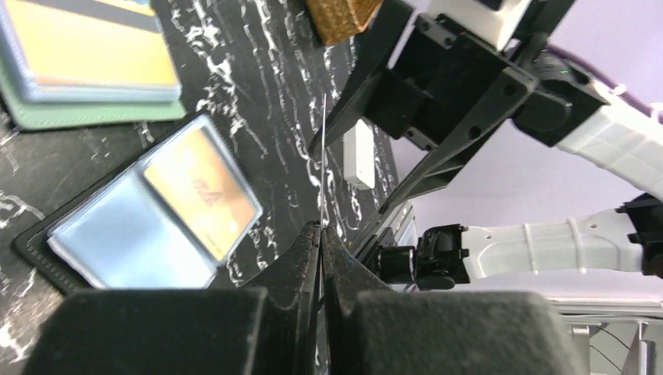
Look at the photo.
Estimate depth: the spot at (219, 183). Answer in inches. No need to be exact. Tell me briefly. Somewhere near 10 inches.
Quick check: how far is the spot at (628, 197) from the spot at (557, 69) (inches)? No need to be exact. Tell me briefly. About 21 inches, straight-line.
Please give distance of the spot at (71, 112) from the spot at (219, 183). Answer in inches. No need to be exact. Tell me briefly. It's about 4 inches.
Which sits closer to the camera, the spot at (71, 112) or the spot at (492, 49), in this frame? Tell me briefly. The spot at (71, 112).
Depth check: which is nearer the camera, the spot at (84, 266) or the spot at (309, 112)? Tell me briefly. The spot at (84, 266) is closest.
